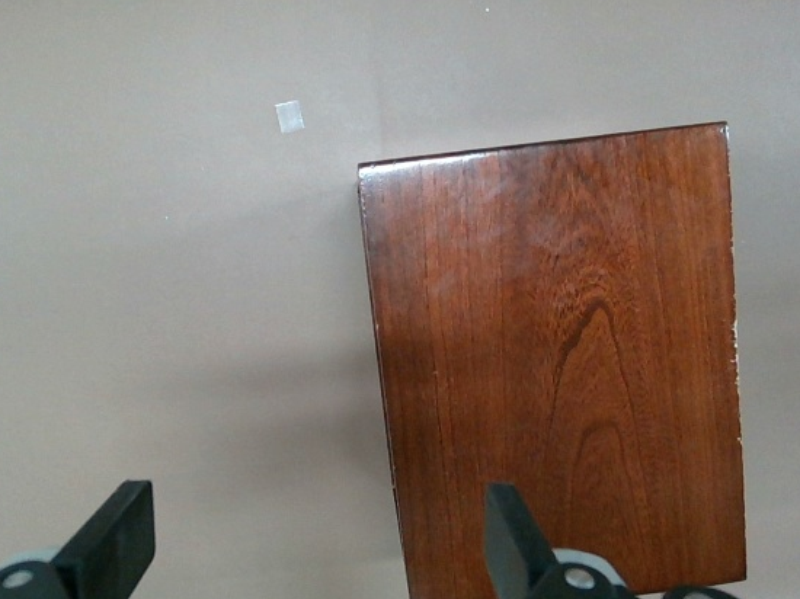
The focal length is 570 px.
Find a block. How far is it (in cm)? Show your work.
Location: (550, 278)
Edge pixels: (383, 393), (735, 352)
Apparent span = sqrt((735 - 383)^2 + (393 - 352)^2) = 354 px
True span: about 25.4 cm
Distance from the camera = focal length * true span / apparent span = 570 * 25.4 / 354 = 40.9 cm
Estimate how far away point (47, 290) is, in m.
0.599
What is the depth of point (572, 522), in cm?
41.3
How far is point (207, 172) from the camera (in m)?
0.587
